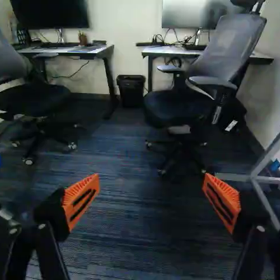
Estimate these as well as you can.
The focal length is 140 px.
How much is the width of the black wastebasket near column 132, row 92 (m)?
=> 0.317 m
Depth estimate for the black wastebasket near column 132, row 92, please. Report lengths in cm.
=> 188.2 cm
